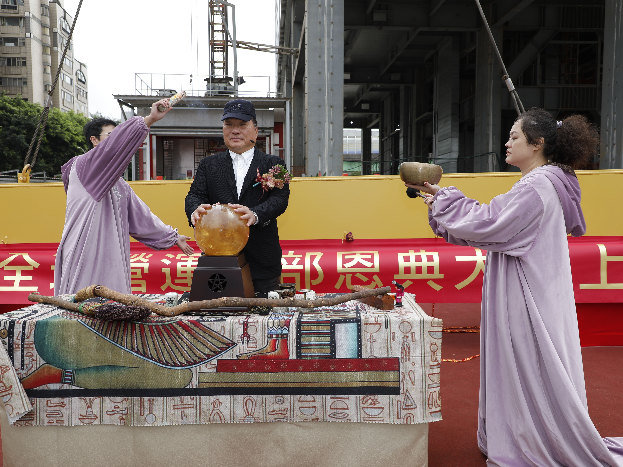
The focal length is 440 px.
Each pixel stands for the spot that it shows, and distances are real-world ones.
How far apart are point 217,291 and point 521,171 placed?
1.63 m

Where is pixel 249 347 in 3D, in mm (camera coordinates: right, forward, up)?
(-239, 1691, -439)

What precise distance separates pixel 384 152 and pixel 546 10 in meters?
15.6

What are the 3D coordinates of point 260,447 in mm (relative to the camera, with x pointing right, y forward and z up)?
(-202, 1734, -848)

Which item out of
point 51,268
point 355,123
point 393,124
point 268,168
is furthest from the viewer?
point 355,123

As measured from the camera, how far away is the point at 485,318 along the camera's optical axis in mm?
2123

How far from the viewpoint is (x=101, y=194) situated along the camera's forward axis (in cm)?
229

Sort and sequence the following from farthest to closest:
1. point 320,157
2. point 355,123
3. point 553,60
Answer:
point 355,123, point 553,60, point 320,157

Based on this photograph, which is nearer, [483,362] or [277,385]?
[277,385]

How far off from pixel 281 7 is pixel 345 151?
35710 millimetres

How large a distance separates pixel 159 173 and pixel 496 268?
16155mm

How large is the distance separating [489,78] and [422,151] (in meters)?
7.84

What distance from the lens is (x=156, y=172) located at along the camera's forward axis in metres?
16.4

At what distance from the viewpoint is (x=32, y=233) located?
433cm

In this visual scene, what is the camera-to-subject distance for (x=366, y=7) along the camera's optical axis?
13.4m

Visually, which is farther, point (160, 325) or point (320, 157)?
point (320, 157)

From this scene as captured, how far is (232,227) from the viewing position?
1.91 meters

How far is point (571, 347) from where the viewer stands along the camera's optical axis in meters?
1.94

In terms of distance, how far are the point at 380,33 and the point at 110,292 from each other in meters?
16.8

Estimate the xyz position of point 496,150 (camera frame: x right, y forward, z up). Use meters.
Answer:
(6.27, 14.91, 2.83)

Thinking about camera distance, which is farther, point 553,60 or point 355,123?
point 355,123

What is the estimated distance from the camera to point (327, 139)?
740 cm

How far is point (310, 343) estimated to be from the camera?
1.69 meters
